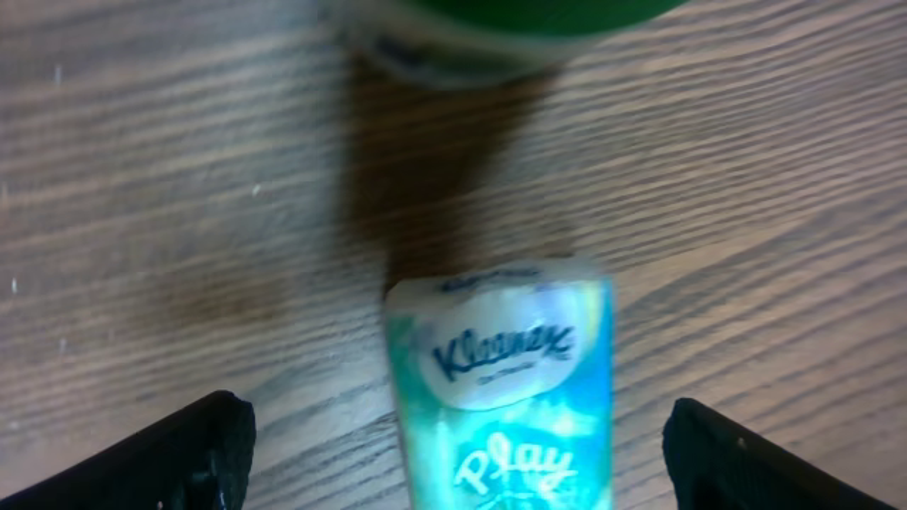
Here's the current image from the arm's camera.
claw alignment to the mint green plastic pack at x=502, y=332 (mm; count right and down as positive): (+11, -14)
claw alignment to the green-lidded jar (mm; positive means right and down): (+0, -70)
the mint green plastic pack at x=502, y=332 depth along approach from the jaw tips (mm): 10
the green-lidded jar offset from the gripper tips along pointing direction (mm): 47
